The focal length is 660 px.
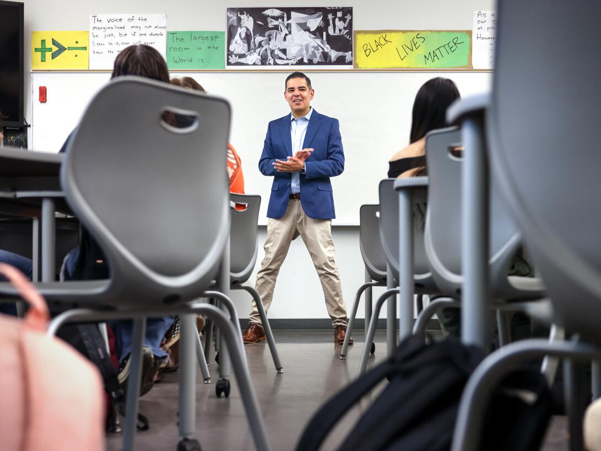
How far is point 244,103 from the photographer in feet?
16.6

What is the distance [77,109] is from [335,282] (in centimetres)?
239

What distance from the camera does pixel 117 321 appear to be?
84.7 inches

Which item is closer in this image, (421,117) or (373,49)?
(421,117)

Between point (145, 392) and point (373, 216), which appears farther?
point (373, 216)

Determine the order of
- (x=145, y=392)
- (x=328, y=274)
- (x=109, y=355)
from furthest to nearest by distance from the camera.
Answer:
(x=328, y=274) > (x=145, y=392) > (x=109, y=355)

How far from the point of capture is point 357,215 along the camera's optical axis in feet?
16.7

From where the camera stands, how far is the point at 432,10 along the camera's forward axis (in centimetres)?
513

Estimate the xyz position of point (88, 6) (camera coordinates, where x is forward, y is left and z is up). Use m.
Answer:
(5.10, 1.64, 1.70)

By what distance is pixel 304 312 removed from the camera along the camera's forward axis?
201 inches

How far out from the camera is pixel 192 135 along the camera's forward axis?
3.98 ft

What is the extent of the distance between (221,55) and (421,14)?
1579mm

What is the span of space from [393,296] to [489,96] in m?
1.64

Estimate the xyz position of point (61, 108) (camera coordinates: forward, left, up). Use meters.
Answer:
(5.00, 1.82, 0.89)

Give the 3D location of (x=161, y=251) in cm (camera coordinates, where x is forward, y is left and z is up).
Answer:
(114, 24, -5)

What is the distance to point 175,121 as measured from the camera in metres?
1.95

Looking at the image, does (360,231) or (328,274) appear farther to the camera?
(328,274)

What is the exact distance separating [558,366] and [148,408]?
1316mm

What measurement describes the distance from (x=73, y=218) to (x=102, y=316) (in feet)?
5.50

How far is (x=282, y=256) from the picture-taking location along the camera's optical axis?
4417mm

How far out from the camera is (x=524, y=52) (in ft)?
2.24

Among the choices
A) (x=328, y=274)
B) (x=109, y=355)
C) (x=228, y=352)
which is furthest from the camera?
(x=328, y=274)

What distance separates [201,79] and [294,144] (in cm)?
99
